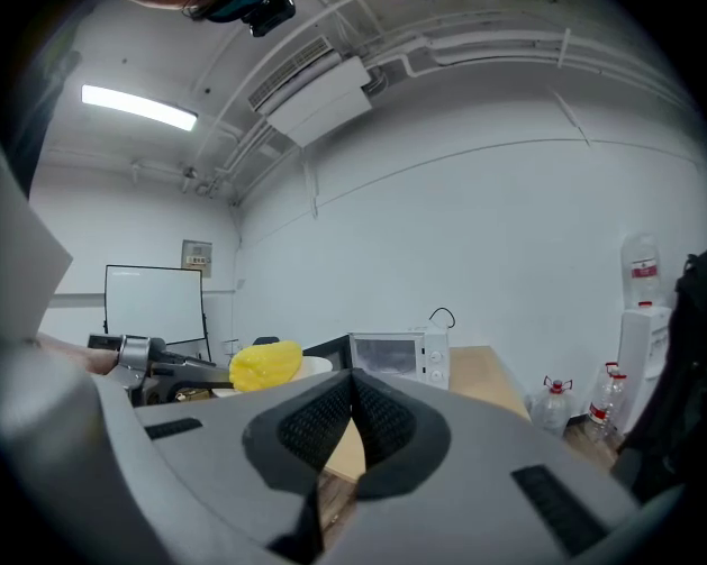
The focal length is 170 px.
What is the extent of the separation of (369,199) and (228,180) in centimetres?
214.6

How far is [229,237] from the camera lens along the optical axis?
225.5 cm

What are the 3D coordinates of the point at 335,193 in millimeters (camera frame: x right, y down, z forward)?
(-166, -819, 1453)

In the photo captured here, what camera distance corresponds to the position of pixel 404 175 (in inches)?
44.66

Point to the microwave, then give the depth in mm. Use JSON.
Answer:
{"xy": [390, 355], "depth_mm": 642}

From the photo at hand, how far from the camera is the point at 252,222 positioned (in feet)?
7.24

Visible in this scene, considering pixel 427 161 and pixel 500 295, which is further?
pixel 427 161

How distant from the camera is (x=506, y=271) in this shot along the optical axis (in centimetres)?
80.5

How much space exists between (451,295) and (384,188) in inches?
36.67

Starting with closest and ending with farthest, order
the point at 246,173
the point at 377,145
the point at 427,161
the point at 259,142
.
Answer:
the point at 427,161, the point at 377,145, the point at 259,142, the point at 246,173

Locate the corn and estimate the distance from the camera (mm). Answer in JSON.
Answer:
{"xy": [265, 364], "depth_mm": 184}

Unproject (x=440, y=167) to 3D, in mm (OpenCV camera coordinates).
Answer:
(618, -823, 1000)

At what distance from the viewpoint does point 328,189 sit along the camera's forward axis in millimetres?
1496

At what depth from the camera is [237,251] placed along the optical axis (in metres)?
2.34

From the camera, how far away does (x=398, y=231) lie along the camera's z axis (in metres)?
1.15

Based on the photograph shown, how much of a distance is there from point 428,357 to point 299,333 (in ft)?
4.50

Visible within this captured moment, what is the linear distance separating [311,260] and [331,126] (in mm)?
1321

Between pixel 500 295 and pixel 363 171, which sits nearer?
pixel 500 295

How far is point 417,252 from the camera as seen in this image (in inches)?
42.68
